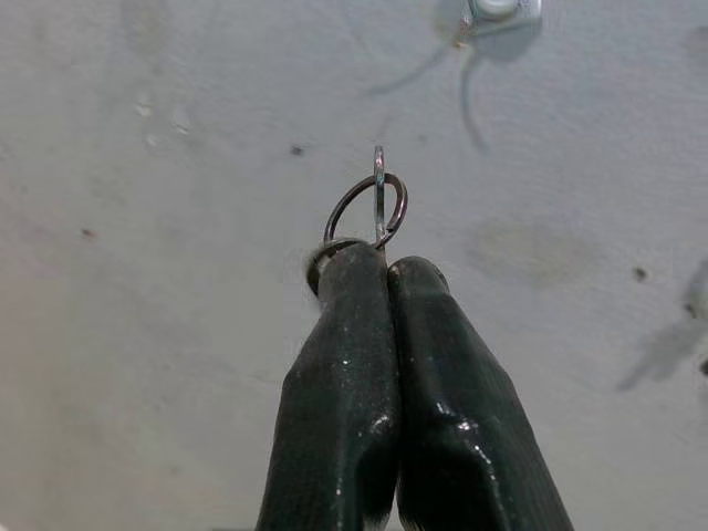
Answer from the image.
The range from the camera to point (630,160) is 0.252 metres.
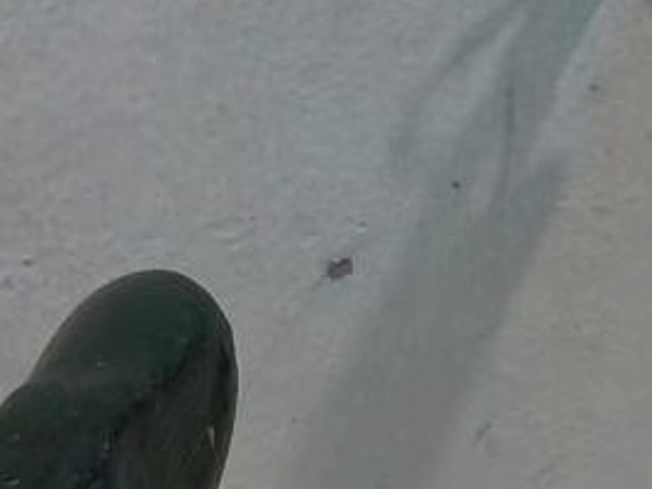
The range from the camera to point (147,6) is 0.252 metres.
